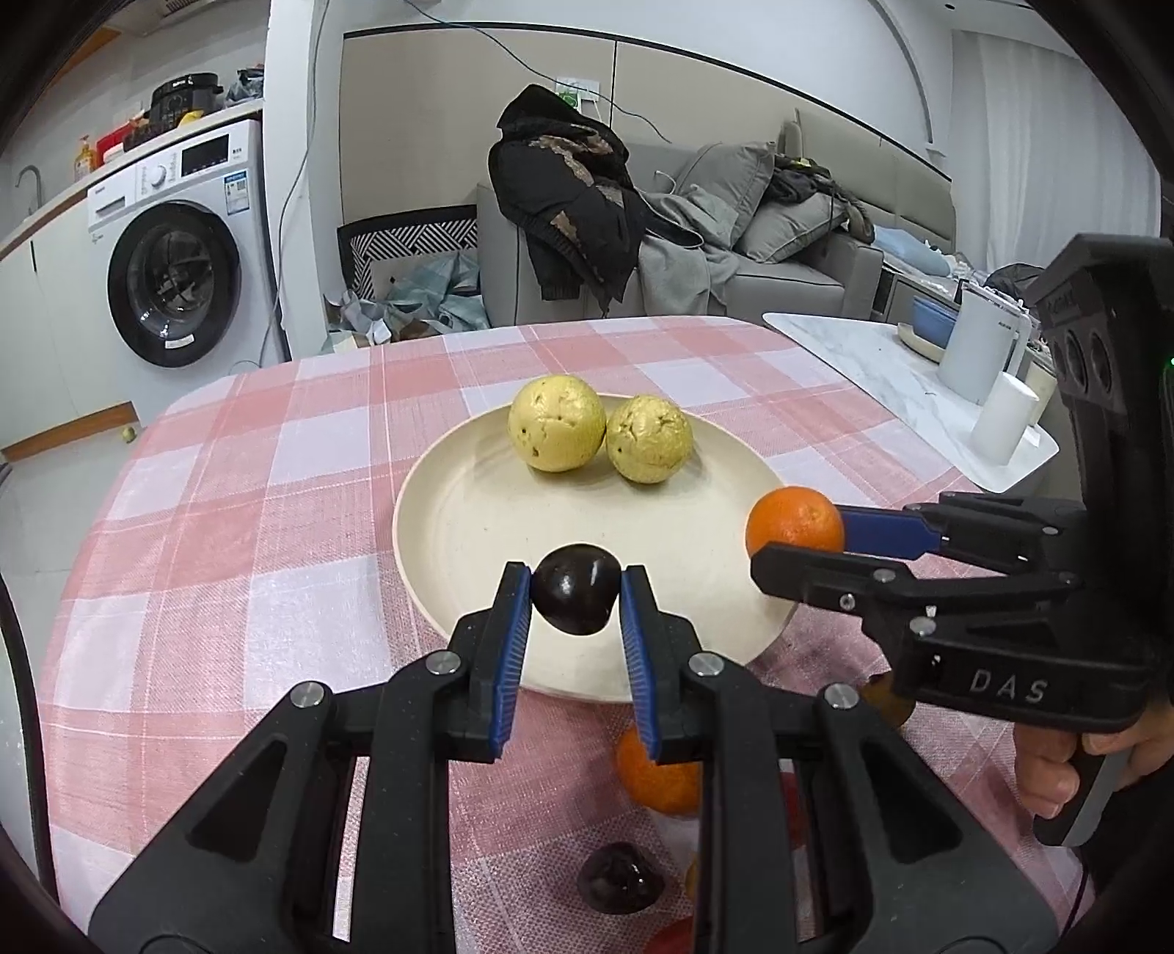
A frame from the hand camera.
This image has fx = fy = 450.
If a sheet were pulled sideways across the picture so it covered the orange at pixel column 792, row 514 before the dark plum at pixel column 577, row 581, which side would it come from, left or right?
right
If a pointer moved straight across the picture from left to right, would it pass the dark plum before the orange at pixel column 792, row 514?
yes
